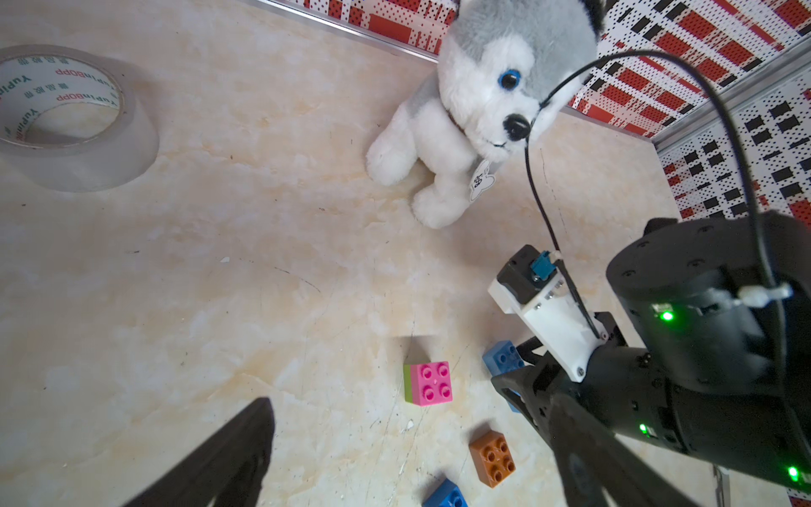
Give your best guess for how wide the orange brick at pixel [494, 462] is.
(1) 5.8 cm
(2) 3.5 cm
(2)
